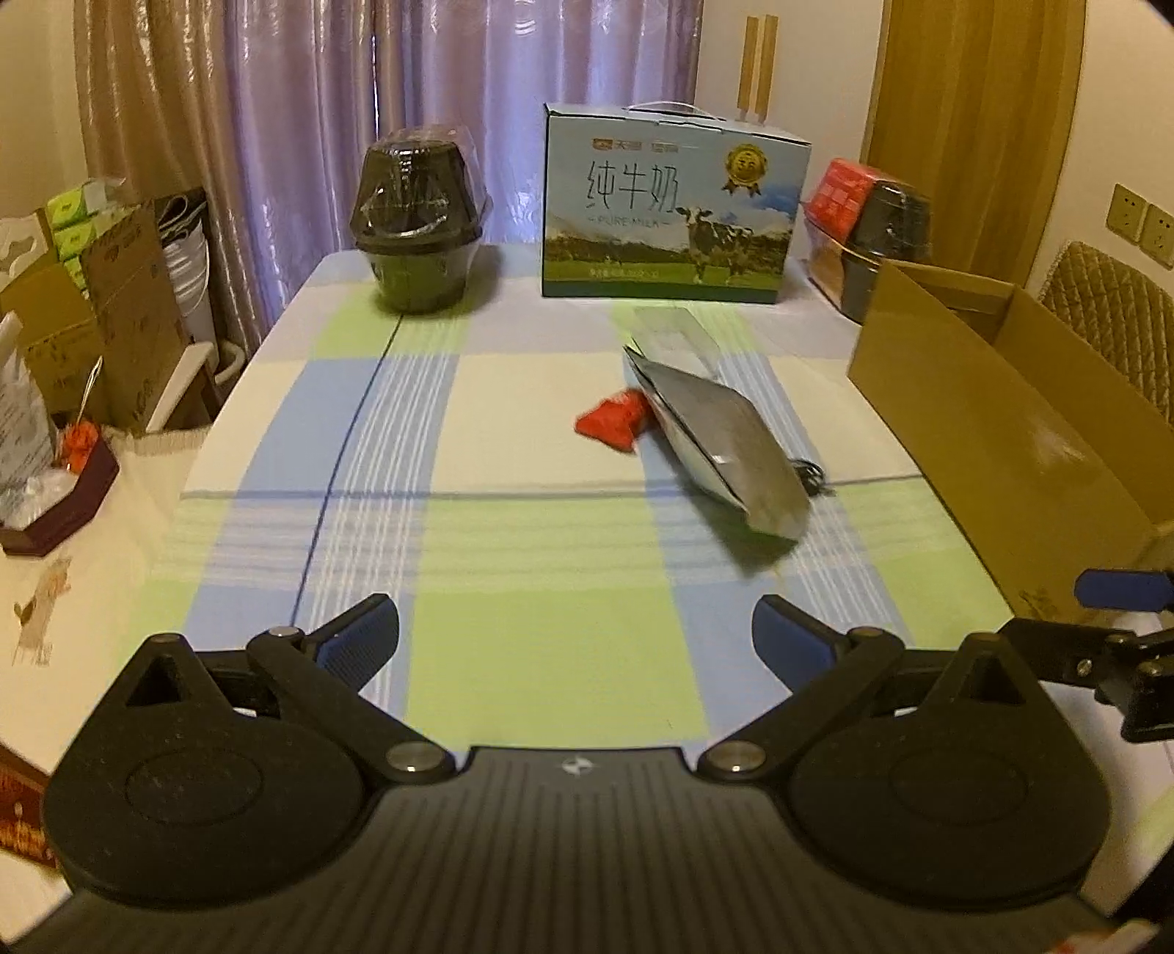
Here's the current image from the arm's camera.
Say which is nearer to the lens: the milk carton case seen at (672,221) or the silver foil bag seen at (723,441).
silver foil bag
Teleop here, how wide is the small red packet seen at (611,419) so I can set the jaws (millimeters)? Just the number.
39
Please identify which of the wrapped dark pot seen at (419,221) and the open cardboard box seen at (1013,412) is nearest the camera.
open cardboard box
